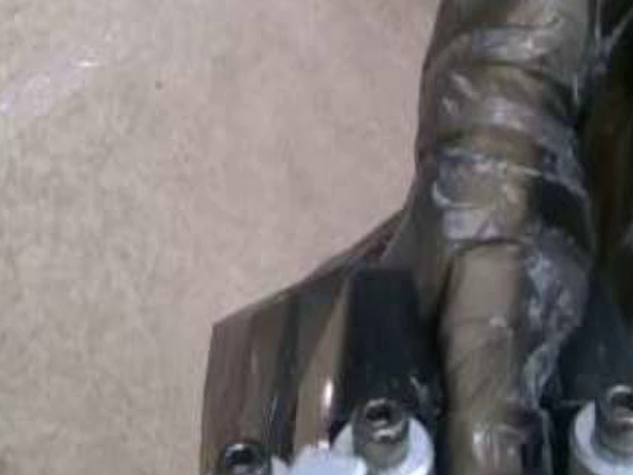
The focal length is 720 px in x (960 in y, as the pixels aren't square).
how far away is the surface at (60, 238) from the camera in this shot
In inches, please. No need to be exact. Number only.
22
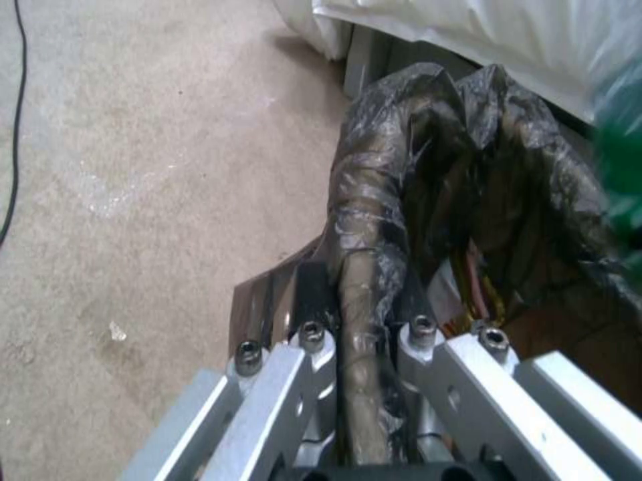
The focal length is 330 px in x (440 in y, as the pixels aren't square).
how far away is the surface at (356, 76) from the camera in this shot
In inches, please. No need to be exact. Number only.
31
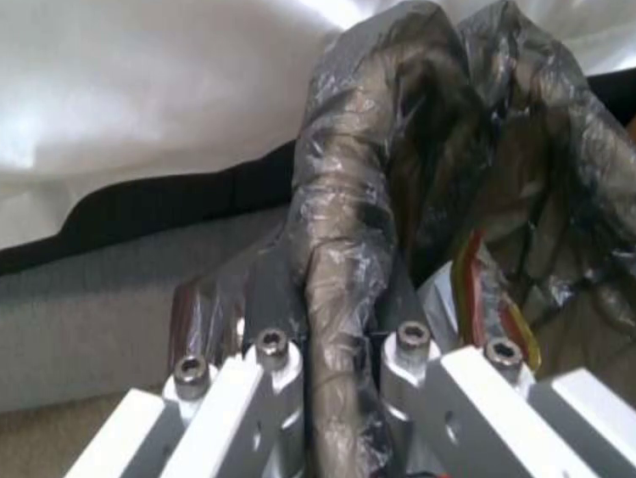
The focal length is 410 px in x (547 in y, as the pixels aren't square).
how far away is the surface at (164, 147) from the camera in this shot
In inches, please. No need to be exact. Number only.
8
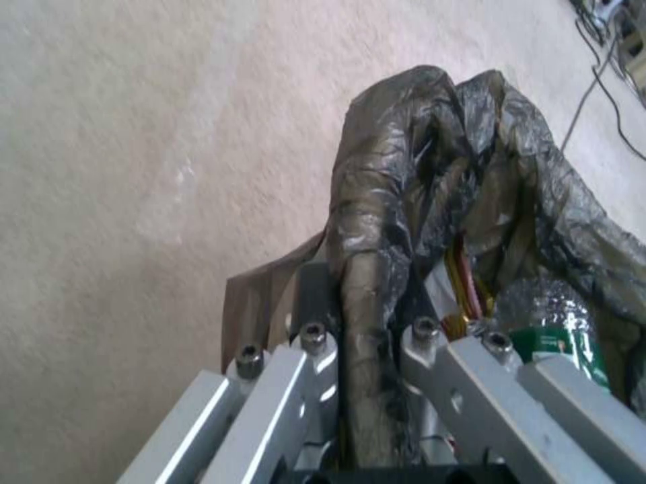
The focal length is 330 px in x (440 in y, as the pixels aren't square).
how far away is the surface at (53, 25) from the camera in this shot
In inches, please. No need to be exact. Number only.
16
